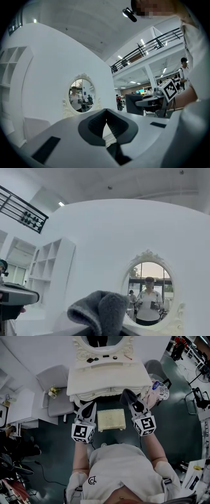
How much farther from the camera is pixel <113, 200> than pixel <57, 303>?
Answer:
approximately 0.51 metres
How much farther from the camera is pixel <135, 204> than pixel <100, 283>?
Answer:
approximately 0.30 metres
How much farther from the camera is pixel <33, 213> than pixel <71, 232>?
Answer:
approximately 1.27 metres
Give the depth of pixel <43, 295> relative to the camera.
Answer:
approximately 1.41 metres
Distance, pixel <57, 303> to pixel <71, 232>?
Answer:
approximately 1.26 metres
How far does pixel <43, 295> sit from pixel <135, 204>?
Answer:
approximately 2.06 metres
